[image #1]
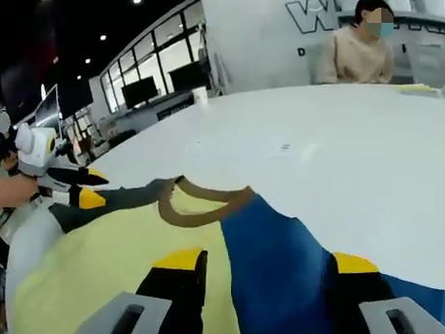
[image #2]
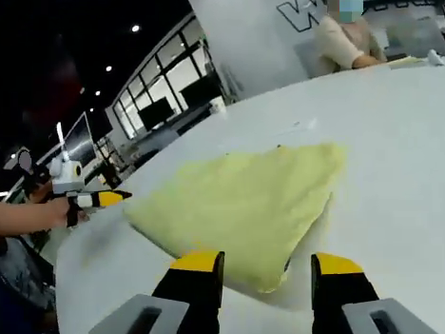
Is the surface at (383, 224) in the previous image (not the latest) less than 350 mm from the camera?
yep
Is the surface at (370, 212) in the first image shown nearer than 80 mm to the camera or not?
nope
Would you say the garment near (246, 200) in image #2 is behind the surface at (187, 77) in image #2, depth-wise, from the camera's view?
nope
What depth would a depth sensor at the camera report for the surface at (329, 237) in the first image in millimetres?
Roughly 168 mm.
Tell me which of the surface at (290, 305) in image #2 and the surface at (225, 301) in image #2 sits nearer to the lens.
The surface at (290, 305) in image #2 is closer.
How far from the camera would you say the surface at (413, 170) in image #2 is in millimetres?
Estimated at 137 mm.
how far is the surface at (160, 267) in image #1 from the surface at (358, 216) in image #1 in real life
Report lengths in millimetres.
Roughly 195 mm.
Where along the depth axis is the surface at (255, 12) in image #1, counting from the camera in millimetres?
The surface at (255, 12) in image #1 sits about 1666 mm away.
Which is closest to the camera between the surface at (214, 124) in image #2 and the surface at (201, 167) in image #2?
It's the surface at (201, 167) in image #2.
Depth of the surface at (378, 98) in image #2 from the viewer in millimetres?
About 318 mm.
